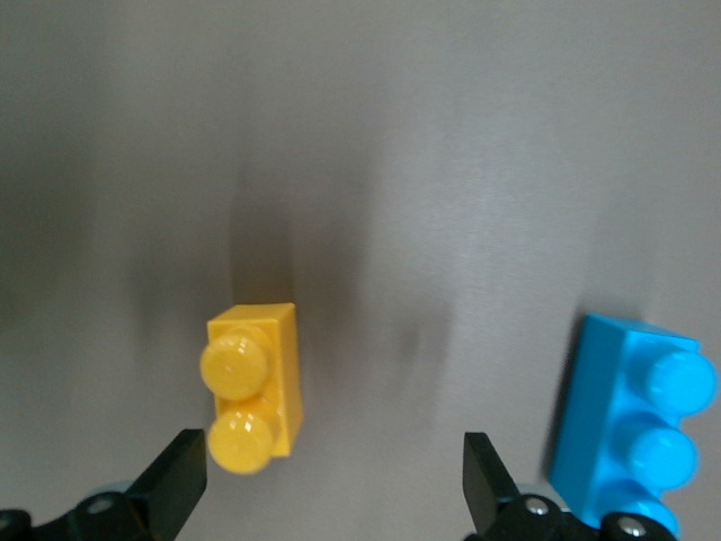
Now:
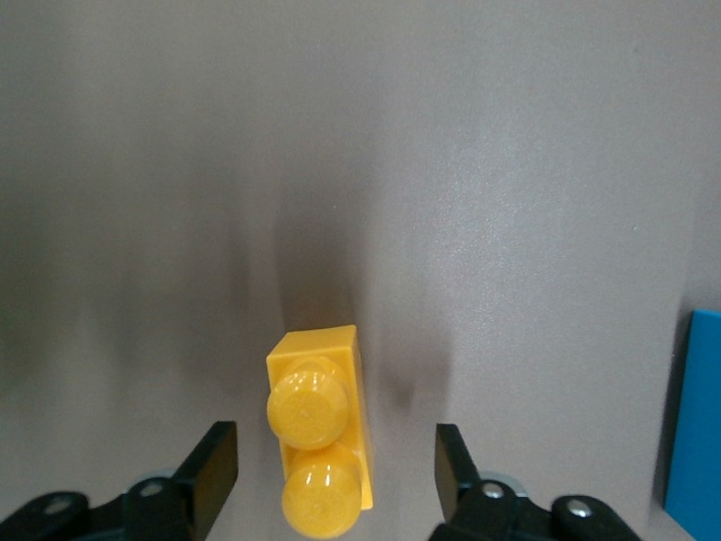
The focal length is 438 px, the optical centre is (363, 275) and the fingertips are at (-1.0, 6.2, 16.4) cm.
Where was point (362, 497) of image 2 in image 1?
[276, 444]
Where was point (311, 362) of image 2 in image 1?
[243, 329]
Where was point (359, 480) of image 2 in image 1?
[275, 430]
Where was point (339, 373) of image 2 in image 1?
[266, 340]
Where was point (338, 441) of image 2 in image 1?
[261, 396]
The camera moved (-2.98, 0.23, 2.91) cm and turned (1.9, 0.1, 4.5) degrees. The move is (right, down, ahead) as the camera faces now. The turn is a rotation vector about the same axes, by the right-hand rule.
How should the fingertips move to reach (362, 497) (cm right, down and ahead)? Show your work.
In image 1: (276, 444)
Lens distortion: small
With the camera's turn undone = (276, 444) rotated by (-1.9, -0.1, -4.5) degrees = (288, 467)
Disparity in x = 288 - 362 = -74 px
Pixels from centre = 288 - 363 = -75 px
Depth = (focal length × move right - pixels from centre × move ahead) / disparity = (438 × (-2.98) - (-75) × 2.91) / (-74) = (-1305.24 - (-218.25)) / (-74) = -1086.99 / (-74) = 14.7 cm
Right of the camera = (x - centre x) × depth / focal length = (362 - 363) × 14.7 / 438 = 0.0 cm
Down from the camera = (y - centre y) × depth / focal length = (497 - 275) × 14.7 / 438 = 7.5 cm
From the fingertips = (right, down, depth) - fingertips = (0.0, 7.5, 14.7) - (-1.0, 6.2, 16.4) = (1.0, 1.3, -1.7) cm
Would the fingertips close on that exact spot? maybe
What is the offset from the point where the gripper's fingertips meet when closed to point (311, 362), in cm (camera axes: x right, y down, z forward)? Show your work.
In image 1: (243, 329)
Lens distortion: small
With the camera's turn undone = (243, 329) rotated by (-1.9, -0.1, -4.5) degrees = (247, 353)
Disparity in x = 247 - 311 = -64 px
Pixels from centre = 247 - 363 = -116 px
Depth = (focal length × move right - pixels from centre × move ahead) / disparity = (438 × (-2.98) - (-116) × 2.91) / (-64) = (-1305.24 - (-337.56)) / (-64) = -967.68 / (-64) = 15.1 cm
Right of the camera = (x - centre x) × depth / focal length = (311 - 363) × 15.1 / 438 = -1.8 cm
Down from the camera = (y - centre y) × depth / focal length = (362 - 275) × 15.1 / 438 = 3.0 cm
From the fingertips = (right, down, depth) - fingertips = (-1.8, 3.0, 15.1) - (-1.0, 6.2, 16.4) = (-0.8, -3.2, -1.3) cm
Would the fingertips close on that exact spot? no
